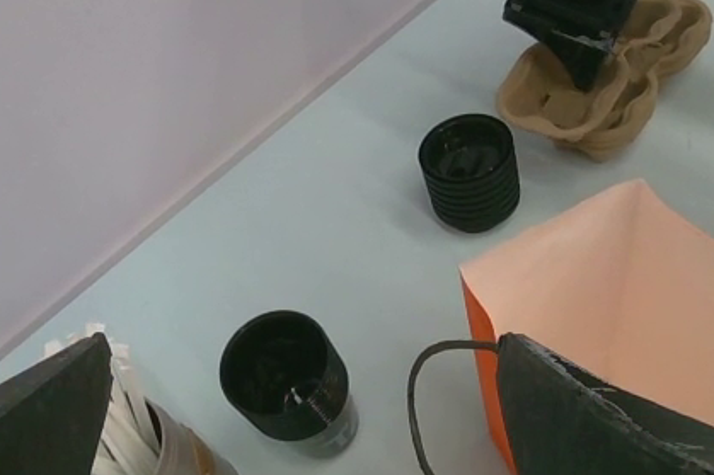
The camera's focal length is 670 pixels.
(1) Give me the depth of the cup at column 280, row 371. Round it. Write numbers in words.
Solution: Fifty-seven centimetres
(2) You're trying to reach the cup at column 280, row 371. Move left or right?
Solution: Left
